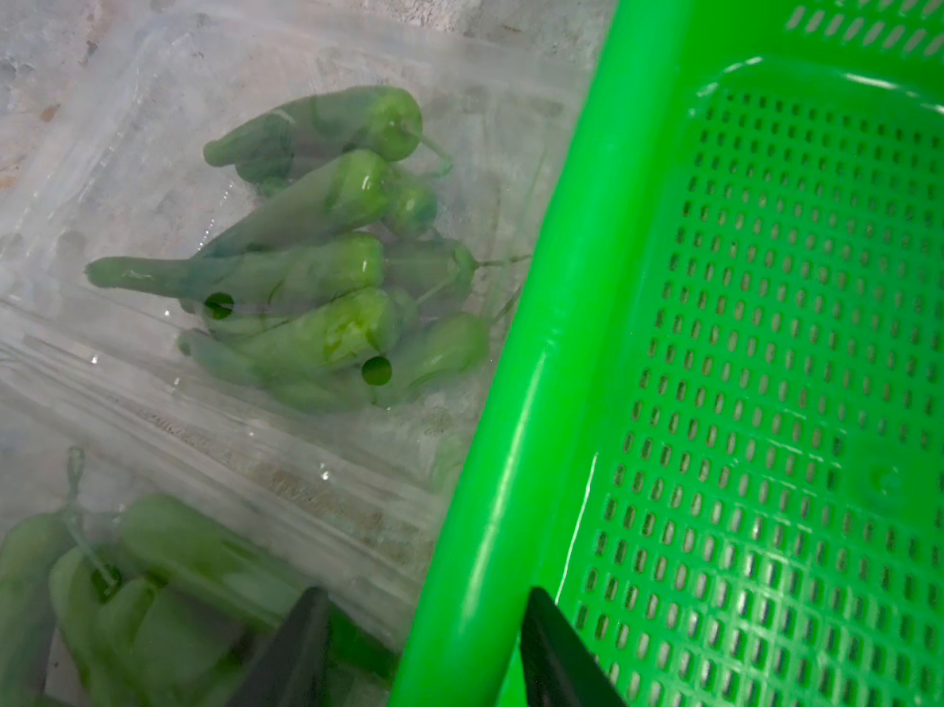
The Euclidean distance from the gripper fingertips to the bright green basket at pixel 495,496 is 3.4 cm.
